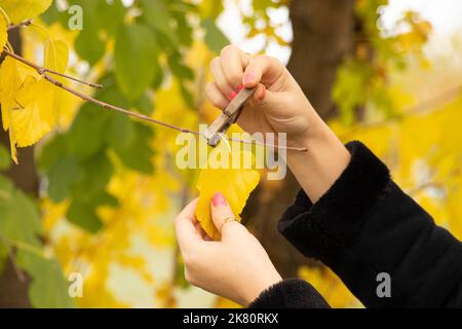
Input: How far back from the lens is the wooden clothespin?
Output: 97.7 cm
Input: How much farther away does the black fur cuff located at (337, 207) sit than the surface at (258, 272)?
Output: 21.4 cm
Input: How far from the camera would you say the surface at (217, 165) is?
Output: 90.7 cm
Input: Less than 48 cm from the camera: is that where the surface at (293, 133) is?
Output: no
